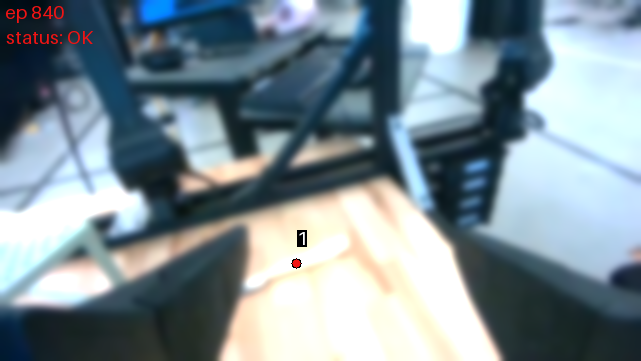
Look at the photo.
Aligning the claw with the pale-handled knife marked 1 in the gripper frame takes 4 cm to the left and 18 cm down.
